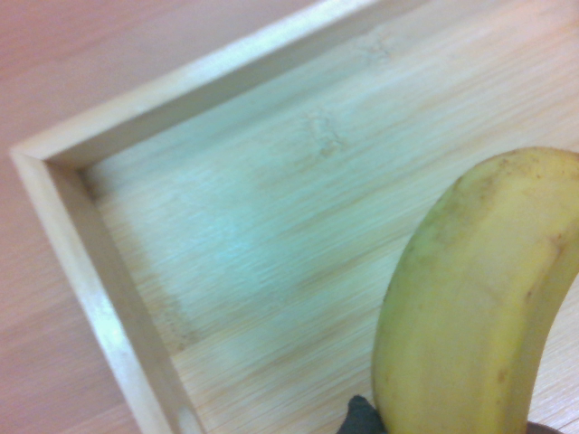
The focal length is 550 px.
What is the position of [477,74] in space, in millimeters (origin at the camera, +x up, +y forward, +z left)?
(72, 292, -98)

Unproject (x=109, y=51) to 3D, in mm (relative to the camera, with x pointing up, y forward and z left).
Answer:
(84, 289, 95)

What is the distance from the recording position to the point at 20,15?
0.946 feet

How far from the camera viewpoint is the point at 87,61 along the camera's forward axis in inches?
11.37

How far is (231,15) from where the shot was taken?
293 mm

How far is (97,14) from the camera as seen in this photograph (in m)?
0.289

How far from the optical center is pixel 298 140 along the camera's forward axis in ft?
0.939

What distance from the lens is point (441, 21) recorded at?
0.961ft

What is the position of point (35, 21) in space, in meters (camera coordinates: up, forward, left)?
(0.099, 0.289, 0.133)

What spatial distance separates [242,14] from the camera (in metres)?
0.293

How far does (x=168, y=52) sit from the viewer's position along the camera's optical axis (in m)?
0.290

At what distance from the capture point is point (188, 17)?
11.46 inches
